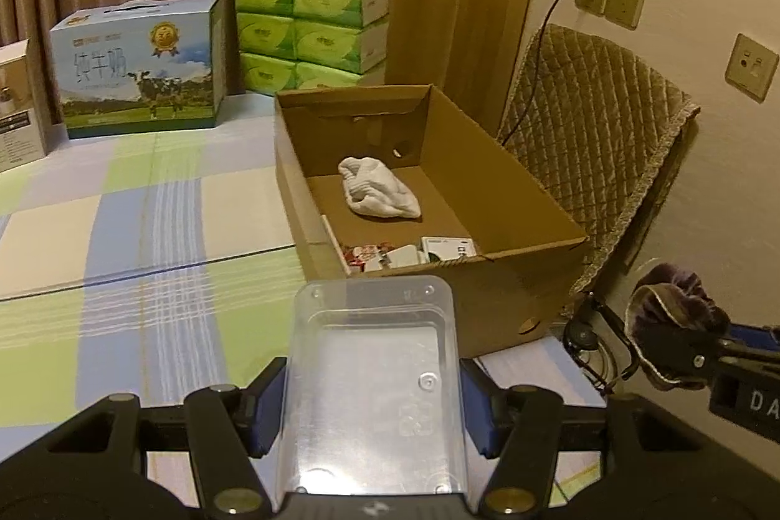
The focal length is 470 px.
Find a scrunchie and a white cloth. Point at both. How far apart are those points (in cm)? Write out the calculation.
Scrunchie: at (675, 311), depth ≈ 17.6 cm
White cloth: at (379, 189), depth ≈ 54.5 cm
Gap in the image plane ≈ 16.5 cm
Depth gap = 54.5 - 17.6 = 36.9 cm
Distance = sqrt(gap in the image plane^2 + depth gap^2) = sqrt(16.5^2 + 36.9^2) = 40.4 cm
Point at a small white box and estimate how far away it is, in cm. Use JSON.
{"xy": [2, 108], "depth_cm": 51.4}
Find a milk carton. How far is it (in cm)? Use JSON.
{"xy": [139, 71], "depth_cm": 61.5}
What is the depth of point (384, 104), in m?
0.580
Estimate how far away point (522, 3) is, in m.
0.932
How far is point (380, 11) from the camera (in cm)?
68.6
